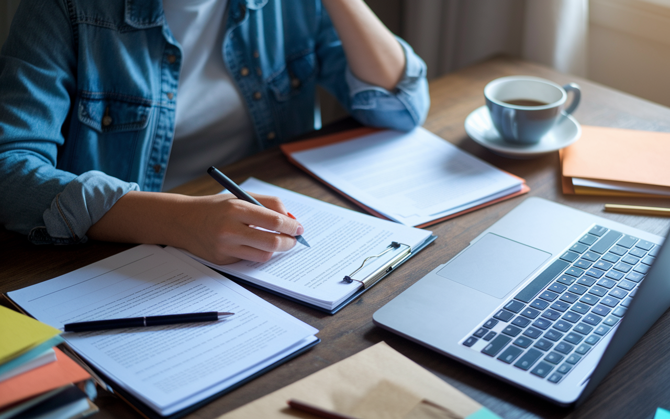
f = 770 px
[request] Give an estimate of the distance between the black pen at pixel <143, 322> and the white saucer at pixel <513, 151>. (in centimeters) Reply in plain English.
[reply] Around 48.0 cm, point to point.
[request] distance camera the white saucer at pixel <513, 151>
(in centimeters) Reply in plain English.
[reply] 90.8 cm.
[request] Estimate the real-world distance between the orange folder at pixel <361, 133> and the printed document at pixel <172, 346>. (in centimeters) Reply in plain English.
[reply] Just about 44.6 cm.
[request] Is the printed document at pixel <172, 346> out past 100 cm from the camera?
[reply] no
